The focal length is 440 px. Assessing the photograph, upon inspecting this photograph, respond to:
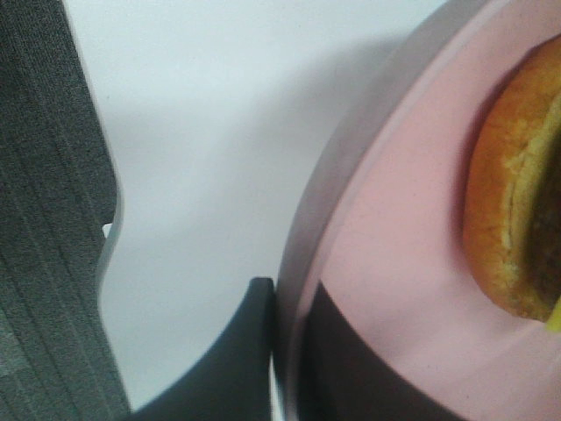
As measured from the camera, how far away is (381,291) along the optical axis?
129mm

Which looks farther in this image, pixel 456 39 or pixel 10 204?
pixel 10 204

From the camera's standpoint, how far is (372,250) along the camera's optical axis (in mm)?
122

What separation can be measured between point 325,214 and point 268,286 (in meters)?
0.033

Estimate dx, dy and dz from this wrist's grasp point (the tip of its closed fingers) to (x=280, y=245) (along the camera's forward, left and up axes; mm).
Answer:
(125, 1, 2)

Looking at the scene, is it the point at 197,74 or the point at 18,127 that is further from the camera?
the point at 18,127

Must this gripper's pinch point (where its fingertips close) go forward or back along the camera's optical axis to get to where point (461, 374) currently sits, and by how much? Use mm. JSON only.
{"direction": "forward", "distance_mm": 31}

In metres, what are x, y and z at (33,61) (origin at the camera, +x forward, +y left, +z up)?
(0.855, 0.478, 0.255)

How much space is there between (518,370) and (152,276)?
0.162 meters

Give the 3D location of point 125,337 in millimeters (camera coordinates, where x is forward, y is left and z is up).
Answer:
(221, 78, -72)

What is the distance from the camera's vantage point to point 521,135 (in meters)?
0.120

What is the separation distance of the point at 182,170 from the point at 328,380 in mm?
153

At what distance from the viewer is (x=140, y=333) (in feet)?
0.734

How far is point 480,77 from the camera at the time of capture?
0.117m

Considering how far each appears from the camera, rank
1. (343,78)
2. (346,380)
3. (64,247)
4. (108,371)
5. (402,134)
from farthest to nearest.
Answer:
(108,371)
(64,247)
(343,78)
(402,134)
(346,380)

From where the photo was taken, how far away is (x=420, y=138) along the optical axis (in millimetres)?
116

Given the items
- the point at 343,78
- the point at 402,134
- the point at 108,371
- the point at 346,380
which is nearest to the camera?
the point at 346,380

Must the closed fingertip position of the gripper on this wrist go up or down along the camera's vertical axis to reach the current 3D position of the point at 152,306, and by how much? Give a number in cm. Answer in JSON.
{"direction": "down", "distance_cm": 2.6}

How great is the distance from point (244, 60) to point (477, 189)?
123mm

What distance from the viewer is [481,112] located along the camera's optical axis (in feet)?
0.413

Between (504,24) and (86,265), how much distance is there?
1079mm

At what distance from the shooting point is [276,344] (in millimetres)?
100

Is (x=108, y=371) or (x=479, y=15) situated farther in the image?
(x=108, y=371)

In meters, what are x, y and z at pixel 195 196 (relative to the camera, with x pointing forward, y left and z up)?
(0.214, 0.042, -0.002)

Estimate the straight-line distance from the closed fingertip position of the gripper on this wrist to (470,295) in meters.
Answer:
0.069

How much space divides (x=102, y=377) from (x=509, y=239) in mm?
1237

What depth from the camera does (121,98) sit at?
0.615 ft
